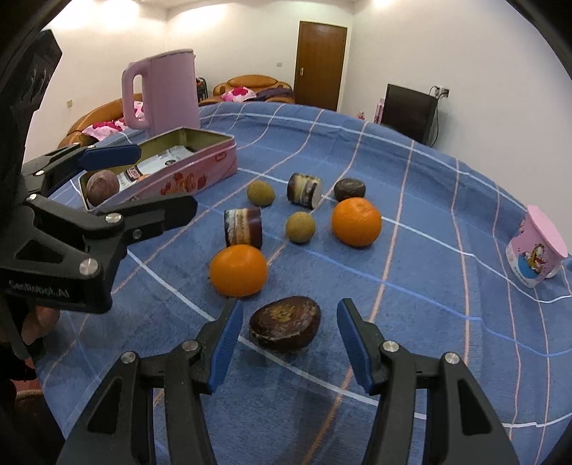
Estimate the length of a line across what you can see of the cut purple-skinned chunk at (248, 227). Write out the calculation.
True span: about 2.9 cm
Endpoints: (224, 229), (262, 227)
Apparent span = sqrt((262 - 224)^2 + (229 - 227)^2) = 38 px
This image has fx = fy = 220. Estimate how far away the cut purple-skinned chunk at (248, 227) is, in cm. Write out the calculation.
Distance = focal length * true span / apparent span = 220 * 2.9 / 38 = 16.8 cm
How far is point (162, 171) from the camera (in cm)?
18.7
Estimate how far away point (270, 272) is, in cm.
16.7
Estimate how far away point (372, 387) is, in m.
0.060
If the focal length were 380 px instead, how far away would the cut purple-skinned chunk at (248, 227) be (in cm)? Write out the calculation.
Distance = focal length * true span / apparent span = 380 * 2.9 / 38 = 29.0 cm
